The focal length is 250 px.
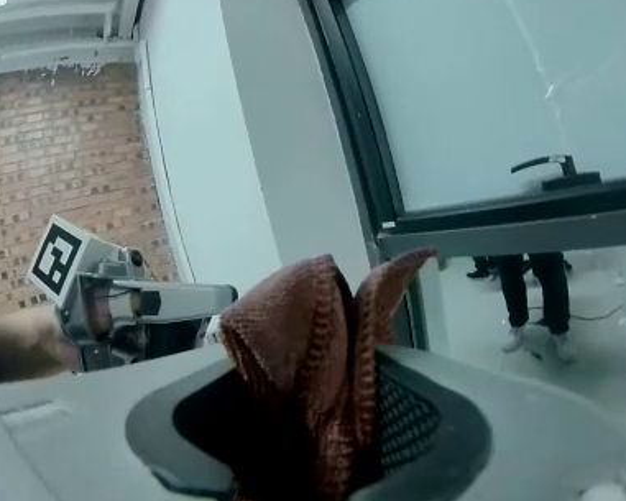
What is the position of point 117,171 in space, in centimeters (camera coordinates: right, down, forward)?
(-127.7, -47.3, 130.7)

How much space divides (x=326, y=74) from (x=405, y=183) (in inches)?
14.79

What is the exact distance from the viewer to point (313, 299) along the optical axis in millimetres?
83

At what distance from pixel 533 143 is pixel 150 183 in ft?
6.221

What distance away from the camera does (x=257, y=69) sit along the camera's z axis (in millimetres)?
461

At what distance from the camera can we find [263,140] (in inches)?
18.83

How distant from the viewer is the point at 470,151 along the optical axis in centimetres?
48.5

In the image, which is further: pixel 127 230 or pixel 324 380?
pixel 127 230

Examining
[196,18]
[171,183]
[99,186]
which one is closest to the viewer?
[196,18]

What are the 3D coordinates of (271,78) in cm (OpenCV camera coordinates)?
(-9.7, -40.0, 48.8)

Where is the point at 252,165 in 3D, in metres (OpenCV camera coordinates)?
(-0.123, -0.170, 0.468)

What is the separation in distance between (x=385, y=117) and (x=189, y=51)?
62.5 centimetres

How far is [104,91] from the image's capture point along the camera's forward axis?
1.174 meters

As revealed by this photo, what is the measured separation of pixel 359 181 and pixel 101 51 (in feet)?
6.632

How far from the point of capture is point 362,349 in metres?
0.083

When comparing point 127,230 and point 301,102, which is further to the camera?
point 127,230

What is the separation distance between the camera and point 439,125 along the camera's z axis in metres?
0.512

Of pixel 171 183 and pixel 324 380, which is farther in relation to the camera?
pixel 171 183

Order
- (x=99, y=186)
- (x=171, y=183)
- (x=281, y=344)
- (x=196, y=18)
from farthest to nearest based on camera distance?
1. (x=99, y=186)
2. (x=171, y=183)
3. (x=196, y=18)
4. (x=281, y=344)

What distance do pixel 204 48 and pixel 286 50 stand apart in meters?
0.220

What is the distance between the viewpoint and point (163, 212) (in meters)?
1.388

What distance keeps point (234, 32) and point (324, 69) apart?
0.267 meters

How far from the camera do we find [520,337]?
1.308 metres
